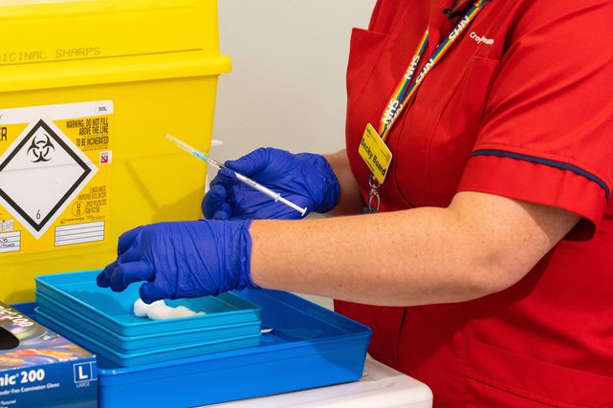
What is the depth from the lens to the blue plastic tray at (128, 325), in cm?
226.4
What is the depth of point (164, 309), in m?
2.236
